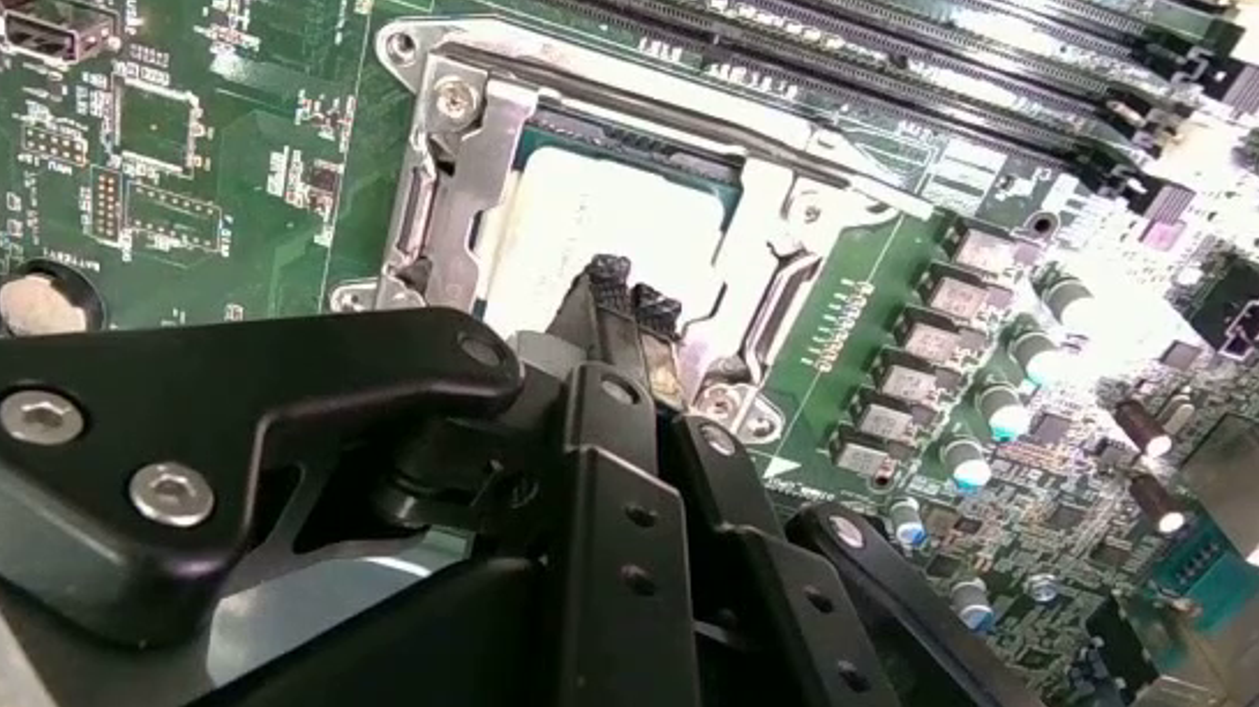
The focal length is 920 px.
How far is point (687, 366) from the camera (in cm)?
19.0
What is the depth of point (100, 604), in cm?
6.8
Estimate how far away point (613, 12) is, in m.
0.159
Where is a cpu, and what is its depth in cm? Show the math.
Location: (580, 222)
Opposite edges: (477, 248), (724, 212)
Size in the image = √((724 − 477)² + (248 − 212)²) = 250 px
Actual size ≈ 4.8 cm
Distance from the camera = focal length × actual size ÷ size in the image = 920 × 4.8 ÷ 250 = 17.7 cm
